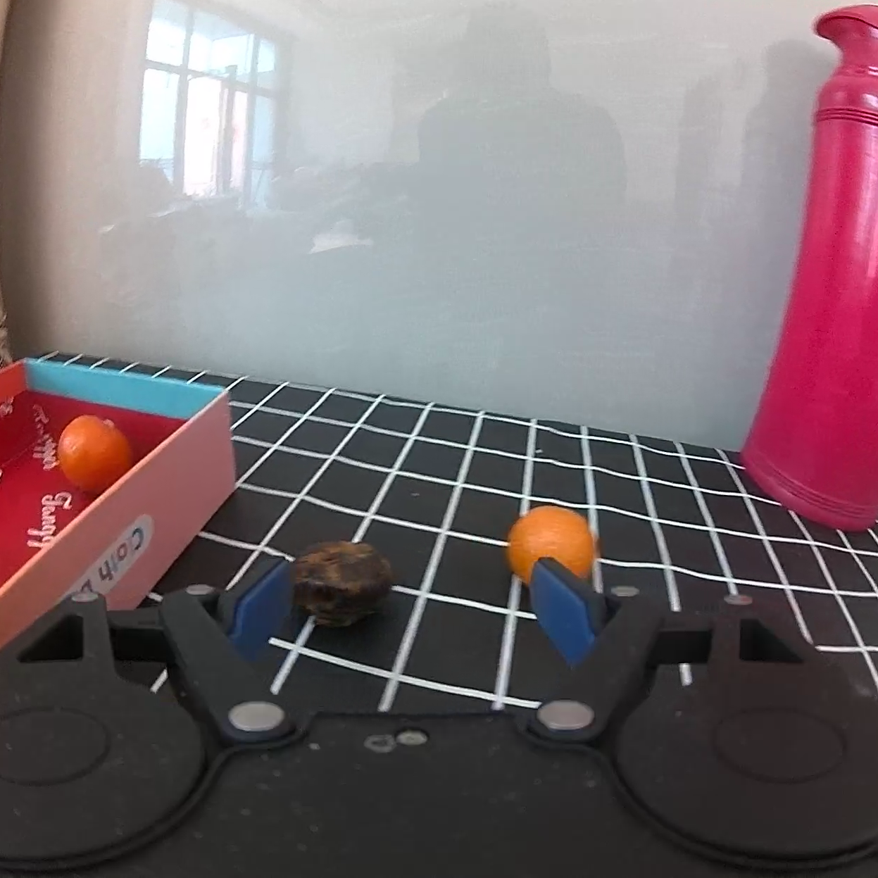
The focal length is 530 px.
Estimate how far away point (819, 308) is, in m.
0.267
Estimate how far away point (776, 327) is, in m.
0.348
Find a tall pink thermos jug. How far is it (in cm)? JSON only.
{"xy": [853, 396], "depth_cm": 25.6}
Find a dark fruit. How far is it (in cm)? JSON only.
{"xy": [341, 580], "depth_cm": 18.6}
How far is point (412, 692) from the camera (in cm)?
17.5
